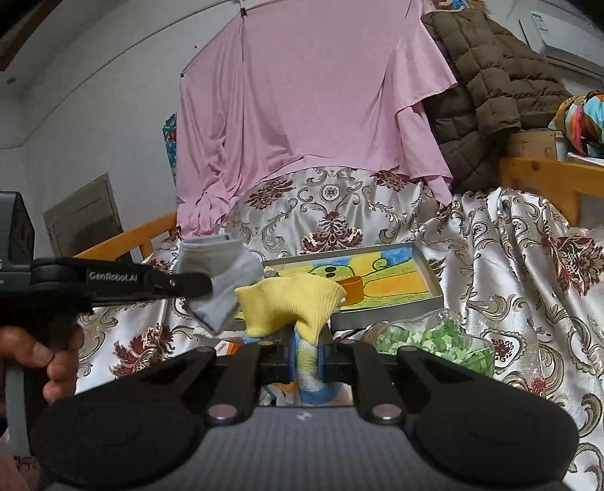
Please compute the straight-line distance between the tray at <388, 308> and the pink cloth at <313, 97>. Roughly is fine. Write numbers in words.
Ninety-six centimetres.
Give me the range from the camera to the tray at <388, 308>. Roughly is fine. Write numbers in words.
Thirty-six centimetres.
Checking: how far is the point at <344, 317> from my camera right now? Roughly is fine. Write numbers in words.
Thirty-eight centimetres.
